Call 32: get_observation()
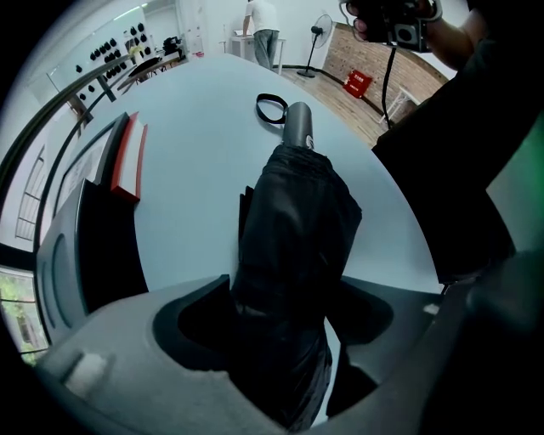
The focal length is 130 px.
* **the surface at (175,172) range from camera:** 12.7 centimeters
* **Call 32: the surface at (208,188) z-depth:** 12.5 centimeters
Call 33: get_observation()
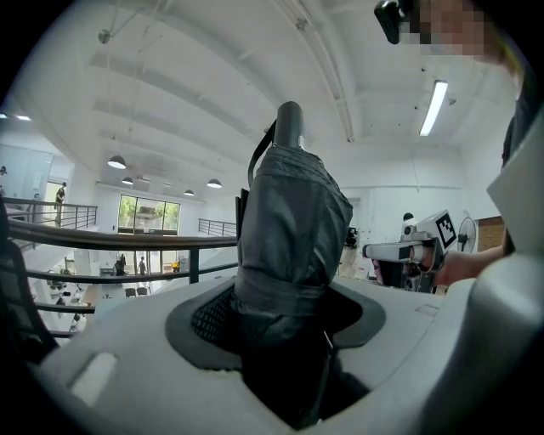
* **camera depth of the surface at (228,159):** 482.3 centimeters
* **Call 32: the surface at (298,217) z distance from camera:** 8.1 centimeters
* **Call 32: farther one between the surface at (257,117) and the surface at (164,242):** the surface at (257,117)
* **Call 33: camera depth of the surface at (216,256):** 226.8 centimeters
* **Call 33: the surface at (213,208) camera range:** 642.9 centimeters
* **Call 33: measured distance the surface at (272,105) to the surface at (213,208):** 561.9 centimeters
